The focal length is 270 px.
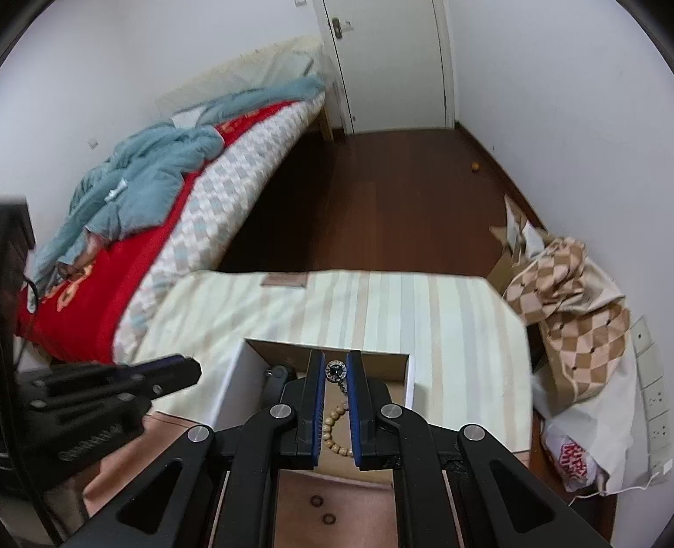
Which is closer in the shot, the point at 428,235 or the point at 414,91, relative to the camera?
the point at 428,235

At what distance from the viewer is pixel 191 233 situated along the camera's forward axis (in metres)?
0.554

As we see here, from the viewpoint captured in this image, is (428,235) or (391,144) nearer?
(428,235)

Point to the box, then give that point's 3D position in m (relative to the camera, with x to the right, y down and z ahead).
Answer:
(409, 377), at (0.061, 0.087, 0.210)

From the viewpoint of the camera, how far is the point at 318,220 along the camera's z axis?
126.2 cm

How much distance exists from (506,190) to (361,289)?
130.1 cm

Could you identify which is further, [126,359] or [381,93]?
[381,93]

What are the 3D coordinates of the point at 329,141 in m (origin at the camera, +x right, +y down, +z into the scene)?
(-0.061, -1.065, 1.982)

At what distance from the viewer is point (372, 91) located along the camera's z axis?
1.733 metres

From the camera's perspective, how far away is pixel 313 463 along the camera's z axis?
0.196ft

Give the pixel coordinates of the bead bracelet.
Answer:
(335,430)

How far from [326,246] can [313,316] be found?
797mm

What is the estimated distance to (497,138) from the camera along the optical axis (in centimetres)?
117.7

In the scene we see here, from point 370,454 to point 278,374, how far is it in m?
0.210

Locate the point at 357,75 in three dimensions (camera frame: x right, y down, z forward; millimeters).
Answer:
(154, -1518, 1634)

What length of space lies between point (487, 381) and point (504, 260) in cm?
55.8

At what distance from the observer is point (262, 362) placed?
0.298 m

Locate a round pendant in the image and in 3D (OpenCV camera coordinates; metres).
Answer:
(336, 369), at (0.000, 0.046, 0.124)

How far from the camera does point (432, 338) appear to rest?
0.986 feet

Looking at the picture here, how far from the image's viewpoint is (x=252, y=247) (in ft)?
3.995
